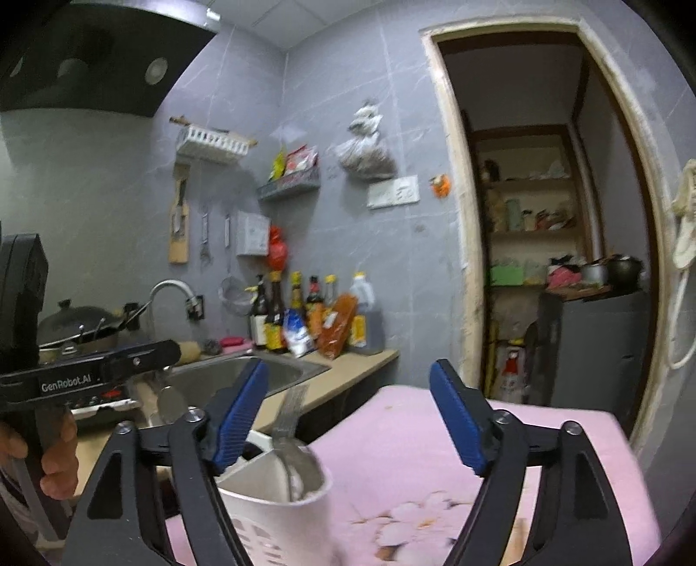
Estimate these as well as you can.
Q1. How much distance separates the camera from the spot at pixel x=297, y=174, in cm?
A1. 89.9 cm

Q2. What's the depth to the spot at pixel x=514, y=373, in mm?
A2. 1369 mm

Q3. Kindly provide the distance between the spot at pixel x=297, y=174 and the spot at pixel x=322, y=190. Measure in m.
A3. 0.122 m

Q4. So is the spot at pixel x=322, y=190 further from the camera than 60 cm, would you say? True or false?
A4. true

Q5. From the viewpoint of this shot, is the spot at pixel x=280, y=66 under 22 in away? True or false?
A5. false

